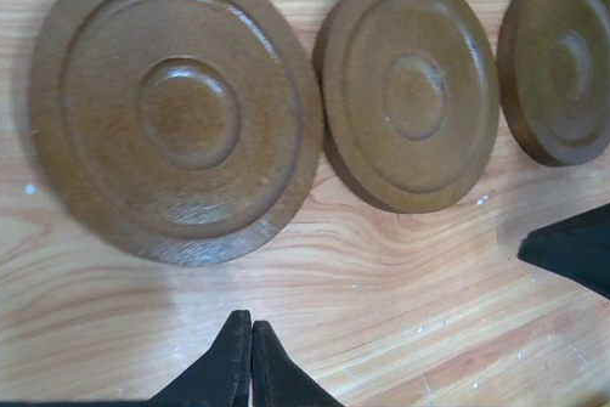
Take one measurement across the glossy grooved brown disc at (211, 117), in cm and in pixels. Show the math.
Actual size ≈ 10.7 cm
Endpoints: (30, 117), (321, 117)
Size in pixels = 321 - 30 = 291 px
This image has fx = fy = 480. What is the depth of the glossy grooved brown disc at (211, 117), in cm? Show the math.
Distance = focal length · actual size / size in pixels = 480 · 10.7 / 291 = 17.6 cm
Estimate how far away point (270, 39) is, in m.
0.181
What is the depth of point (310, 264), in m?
0.209
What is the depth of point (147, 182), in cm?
16.6
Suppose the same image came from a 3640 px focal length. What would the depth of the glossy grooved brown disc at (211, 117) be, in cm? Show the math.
Distance = focal length · actual size / size in pixels = 3640 · 10.7 / 291 = 133.8 cm
